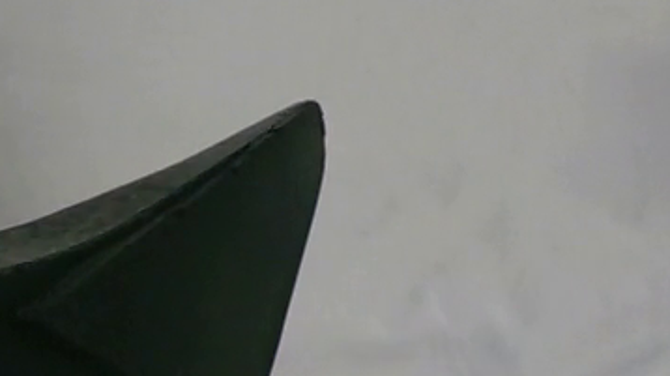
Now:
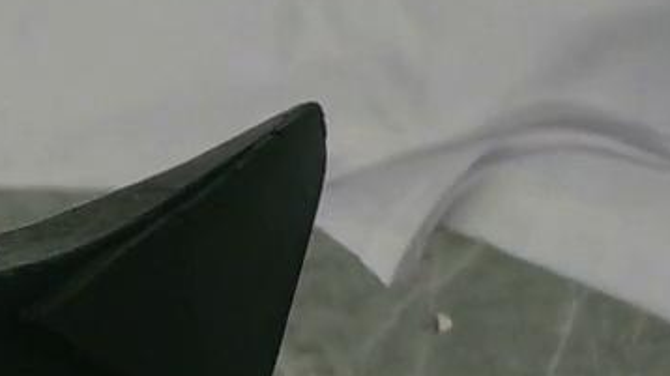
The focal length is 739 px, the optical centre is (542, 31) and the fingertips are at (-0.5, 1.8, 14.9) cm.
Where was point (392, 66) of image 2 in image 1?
[491, 345]
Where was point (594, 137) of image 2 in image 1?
out of view
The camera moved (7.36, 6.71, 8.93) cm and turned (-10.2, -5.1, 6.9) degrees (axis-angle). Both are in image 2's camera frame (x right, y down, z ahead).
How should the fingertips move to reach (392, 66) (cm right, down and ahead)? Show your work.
Same point in image 1: (491, 345)
Lens distortion: small
Corrected for the turn = (491, 345) rotated by (10.2, 5.1, -6.9) degrees = (586, 199)
Shift in x = 586 - 392 = 194 px
Pixels from centre = 586 - 542 = 44 px
Depth = (focal length · move right - pixels from centre · move ahead) / shift = (739 · 7.36 - 44 · 8.93) / 194 = (5439.04 - 392.92) / 194 = 5046.12 / 194 = 26.0 cm
Right of the camera = (x - centre x) · depth / focal length = (392 - 542) · 26.0 / 739 = -5.3 cm
Down from the camera = (y - centre y) · depth / focal length = (66 - 31) · 26.0 / 739 = 1.2 cm
Offset = (right, down, depth) - fingertips = (-5.3, 1.2, 26.0) - (-0.5, 1.8, 14.9) = (-4.8, -0.6, 11.1) cm
If I closed now, would that point be between the fingertips? no
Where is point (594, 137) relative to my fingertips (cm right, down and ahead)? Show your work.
Same point in image 1: out of view, so can't triangulate
Depth by eye ≈ 24.5 cm
Right of the camera = (x - centre x) · depth / focal length = (594 - 542) · 24.5 / 739 = 1.7 cm
Down from the camera = (y - centre y) · depth / focal length = (137 - 31) · 24.5 / 739 = 3.5 cm
Offset = (right, down, depth) - fingertips = (1.7, 3.5, 24.5) - (-0.5, 1.8, 14.9) = (2.2, 1.7, 9.6) cm
If I closed now, would that point be between the fingertips? no
